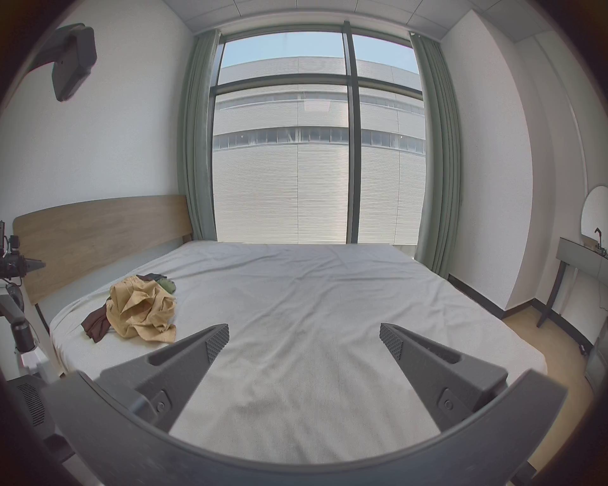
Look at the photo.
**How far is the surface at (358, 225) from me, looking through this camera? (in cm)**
148.4 cm

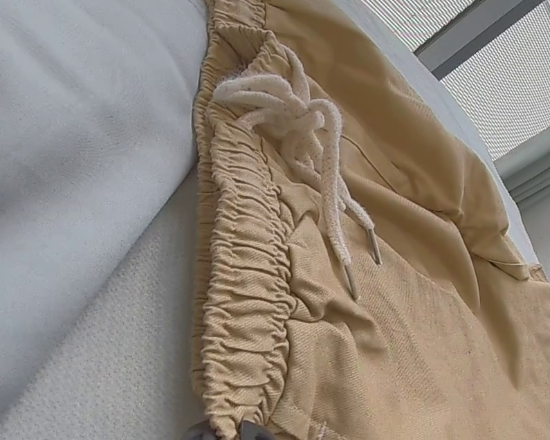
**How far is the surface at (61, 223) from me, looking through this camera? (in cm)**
8.1 cm

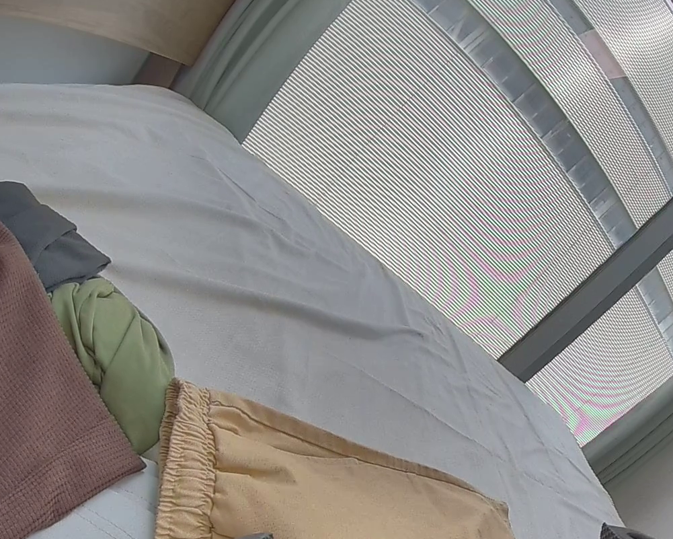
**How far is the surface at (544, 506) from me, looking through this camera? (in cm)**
46.8 cm

